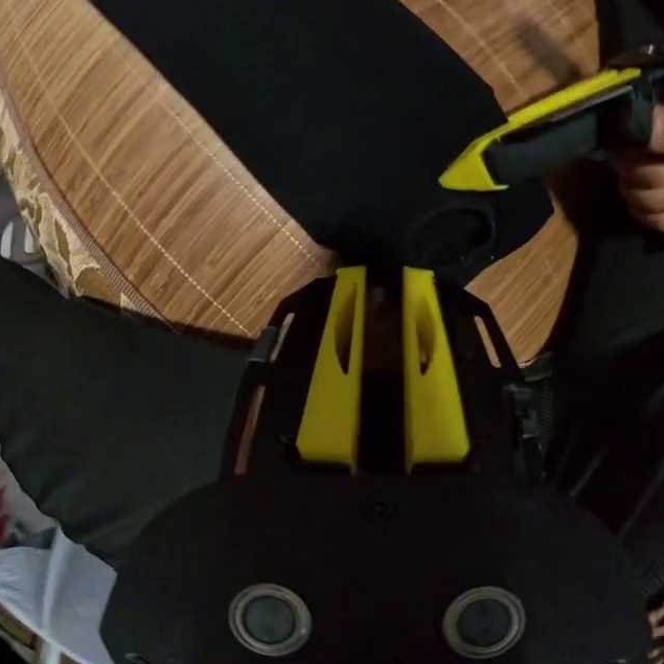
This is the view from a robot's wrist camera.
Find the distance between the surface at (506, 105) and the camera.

18.1 centimeters.

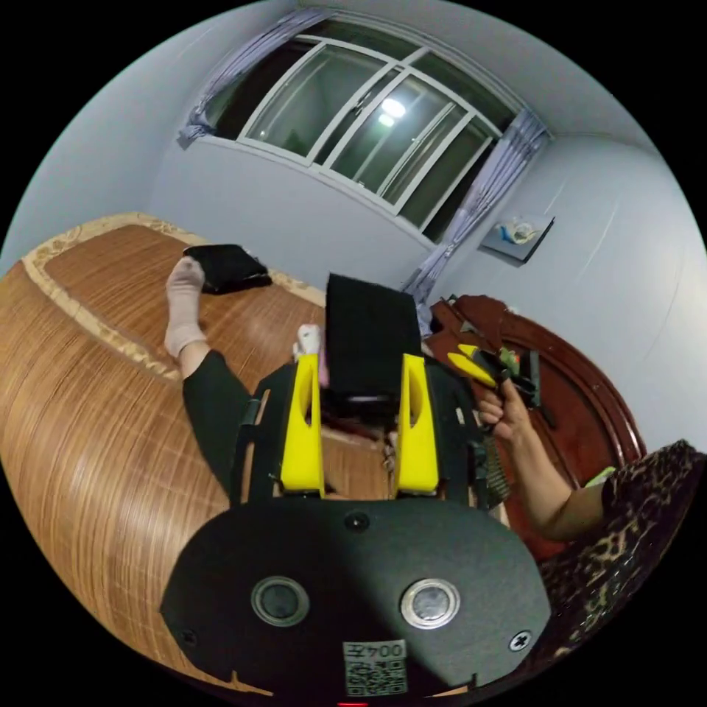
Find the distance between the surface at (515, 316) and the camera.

117.5 centimeters.

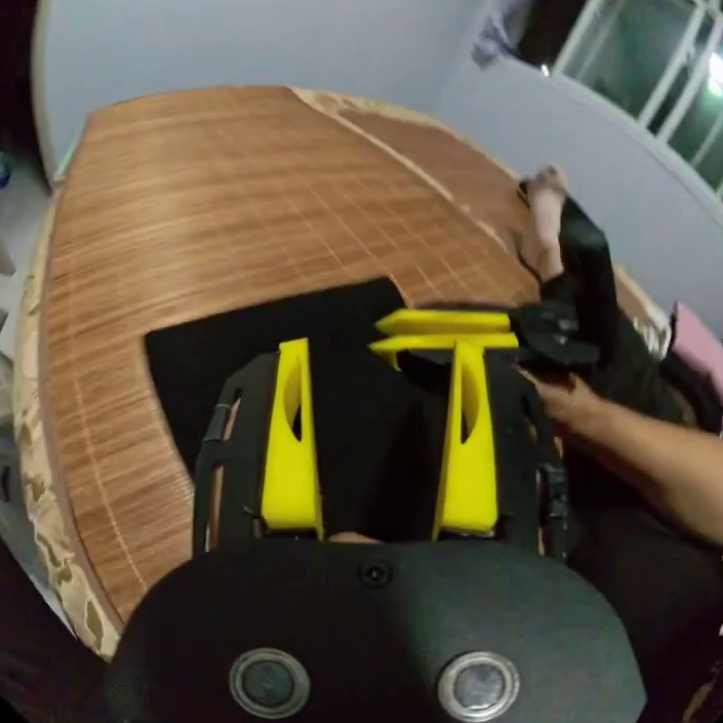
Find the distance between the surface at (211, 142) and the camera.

57.5 centimeters.

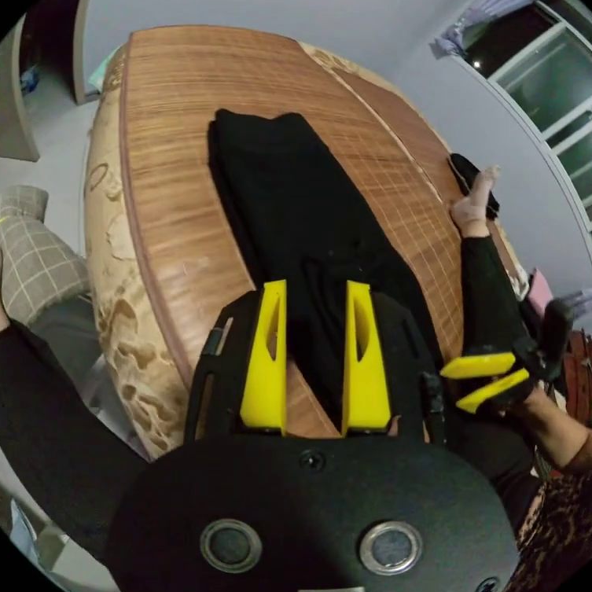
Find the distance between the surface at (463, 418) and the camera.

40.8 centimeters.

